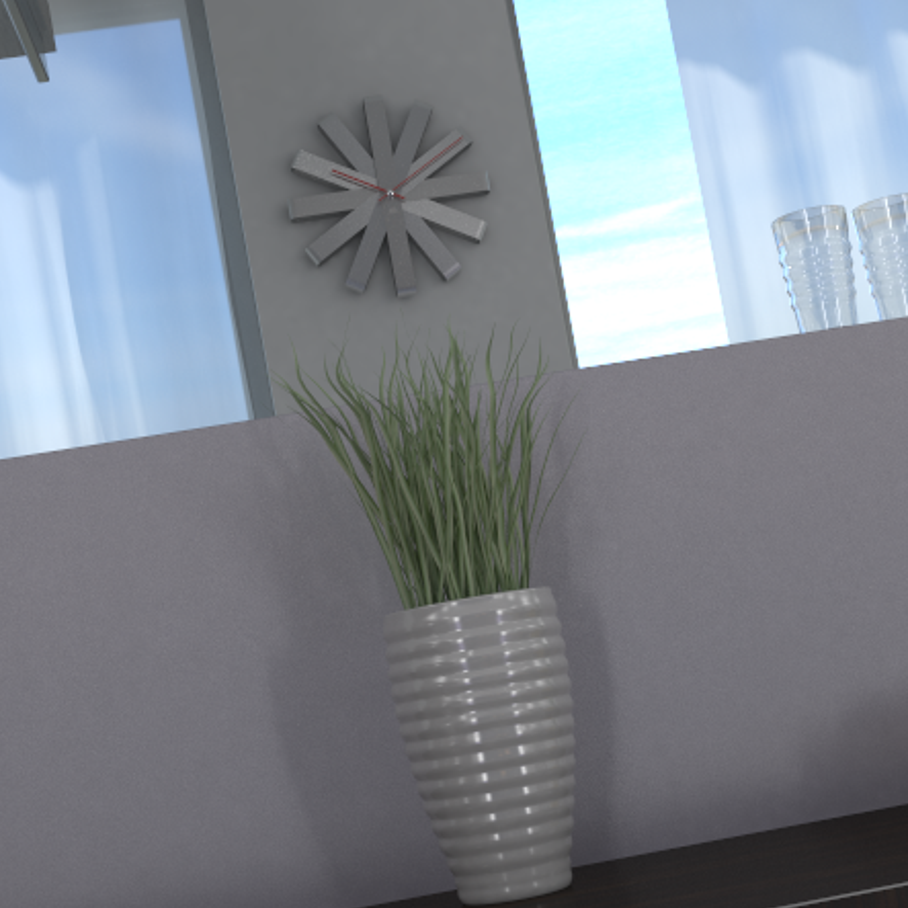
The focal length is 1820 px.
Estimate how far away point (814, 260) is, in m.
1.712
